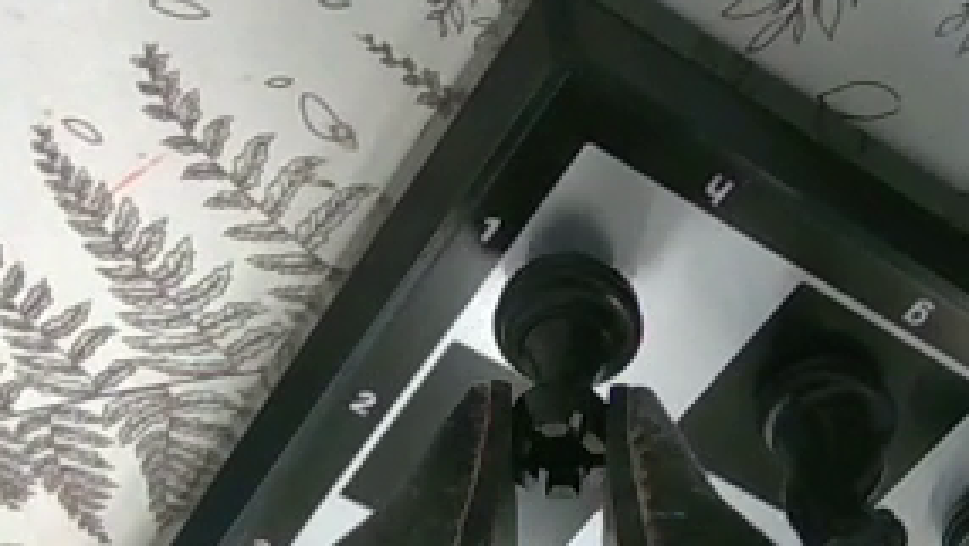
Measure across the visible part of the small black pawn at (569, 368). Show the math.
Physical size ≈ 2.8 cm
Edge pixels: (569, 256), (569, 493)
Size in the image = 493 - 256 = 237 px
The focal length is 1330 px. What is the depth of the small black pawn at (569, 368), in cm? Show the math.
Distance from the camera = focal length * physical size / size in the image = 1330 * 2.8 / 237 = 15.7 cm
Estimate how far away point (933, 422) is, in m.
0.176
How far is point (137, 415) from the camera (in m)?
0.198
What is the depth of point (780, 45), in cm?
16.7
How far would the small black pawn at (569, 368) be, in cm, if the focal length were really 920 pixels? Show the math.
Distance from the camera = focal length * physical size / size in the image = 920 * 2.8 / 237 = 10.9 cm
